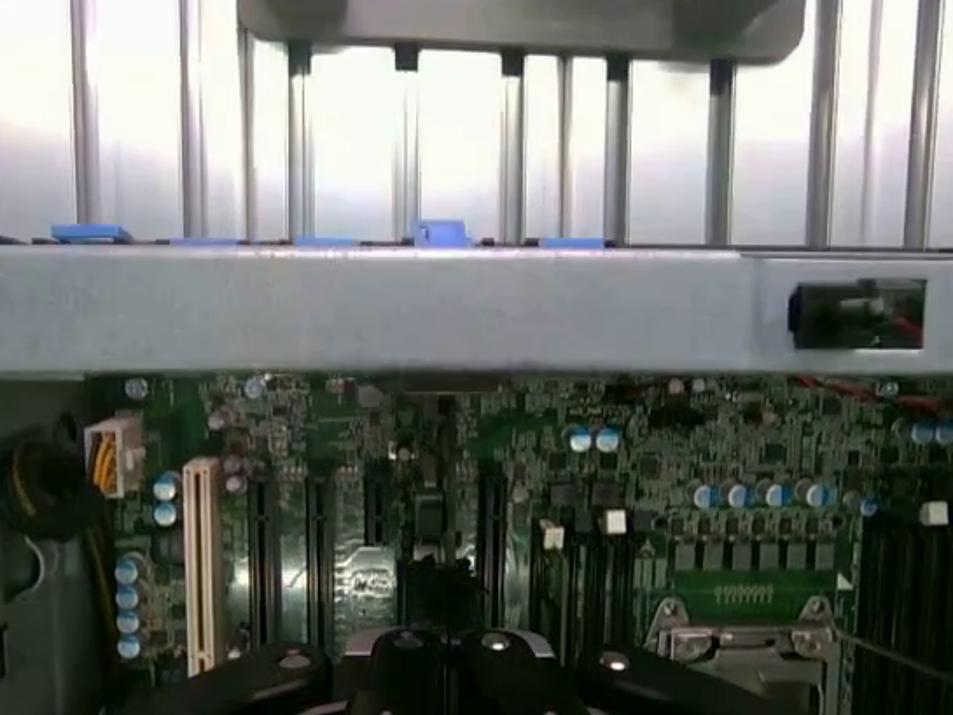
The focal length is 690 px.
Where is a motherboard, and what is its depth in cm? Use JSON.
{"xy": [684, 516], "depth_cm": 25.0}
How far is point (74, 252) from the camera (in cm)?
9.1
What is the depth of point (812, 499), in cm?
24.2
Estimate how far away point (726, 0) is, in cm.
23.1
